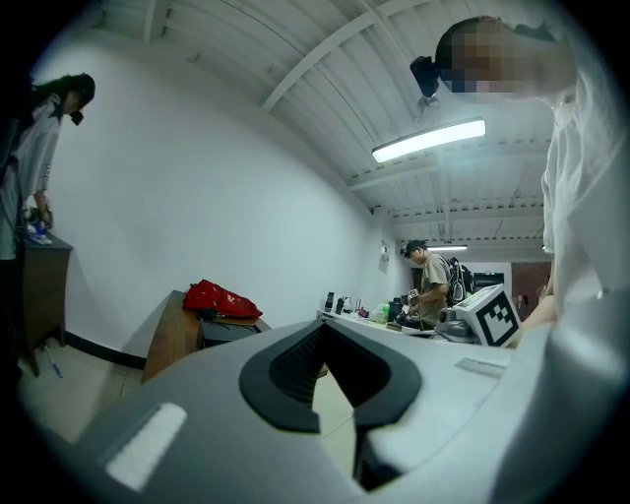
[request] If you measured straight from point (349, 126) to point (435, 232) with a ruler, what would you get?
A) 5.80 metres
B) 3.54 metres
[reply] B
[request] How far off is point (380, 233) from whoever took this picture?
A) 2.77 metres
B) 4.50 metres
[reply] A
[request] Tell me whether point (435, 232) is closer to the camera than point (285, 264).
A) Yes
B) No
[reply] B
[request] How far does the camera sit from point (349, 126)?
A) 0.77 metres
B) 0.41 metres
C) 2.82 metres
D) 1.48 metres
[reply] D
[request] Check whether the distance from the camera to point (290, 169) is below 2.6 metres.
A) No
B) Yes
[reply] B
